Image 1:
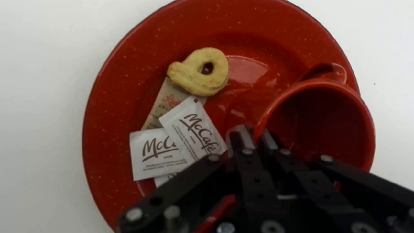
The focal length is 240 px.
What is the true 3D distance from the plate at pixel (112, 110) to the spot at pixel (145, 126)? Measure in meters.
0.034
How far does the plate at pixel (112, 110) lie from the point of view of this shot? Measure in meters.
0.195
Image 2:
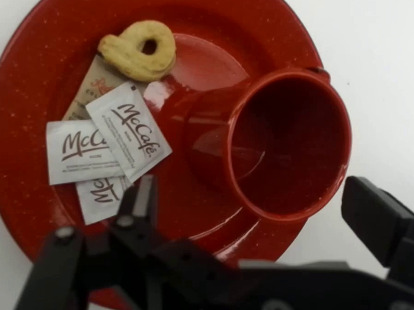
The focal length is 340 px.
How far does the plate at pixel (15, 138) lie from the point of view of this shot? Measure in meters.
0.207
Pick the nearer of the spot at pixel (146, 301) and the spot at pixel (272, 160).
spot at pixel (146, 301)
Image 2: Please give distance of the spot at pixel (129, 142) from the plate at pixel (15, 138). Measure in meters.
0.076
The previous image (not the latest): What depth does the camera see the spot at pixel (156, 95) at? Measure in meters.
0.217
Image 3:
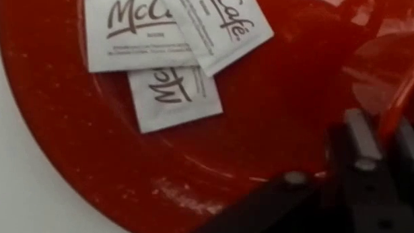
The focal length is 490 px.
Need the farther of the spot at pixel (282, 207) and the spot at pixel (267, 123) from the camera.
spot at pixel (267, 123)
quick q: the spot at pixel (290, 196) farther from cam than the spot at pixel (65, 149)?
No.
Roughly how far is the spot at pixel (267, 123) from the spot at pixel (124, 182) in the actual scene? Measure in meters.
0.079
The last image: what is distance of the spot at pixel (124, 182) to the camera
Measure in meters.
0.262
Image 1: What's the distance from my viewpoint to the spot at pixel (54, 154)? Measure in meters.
0.205
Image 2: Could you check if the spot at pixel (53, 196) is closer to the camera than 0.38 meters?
Yes.
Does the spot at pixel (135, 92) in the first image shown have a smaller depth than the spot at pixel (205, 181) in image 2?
Yes.
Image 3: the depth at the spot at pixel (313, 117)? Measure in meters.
0.266
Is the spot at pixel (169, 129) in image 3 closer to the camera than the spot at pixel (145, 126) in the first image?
No.
